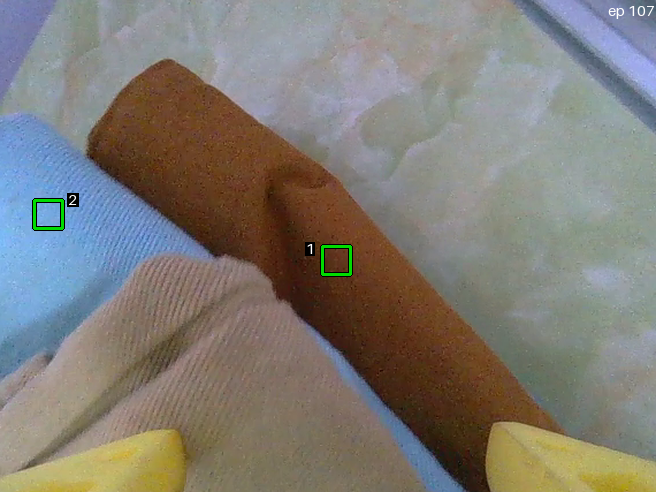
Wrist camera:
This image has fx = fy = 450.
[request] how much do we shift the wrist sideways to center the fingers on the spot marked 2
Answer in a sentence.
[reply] Laterally, the spot marked 2 lies away from the gripper tips by 8 cm left.
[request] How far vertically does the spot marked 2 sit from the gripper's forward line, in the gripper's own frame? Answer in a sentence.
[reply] From the hand camera's perspective, the spot marked 2 is offset from the gripper centerline by 4 cm up.
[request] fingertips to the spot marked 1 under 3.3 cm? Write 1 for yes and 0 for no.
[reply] 0
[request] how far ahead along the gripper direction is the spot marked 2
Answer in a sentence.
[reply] Depth-wise, along the approach, the spot marked 2 lies in front of the fingers by 5 cm.
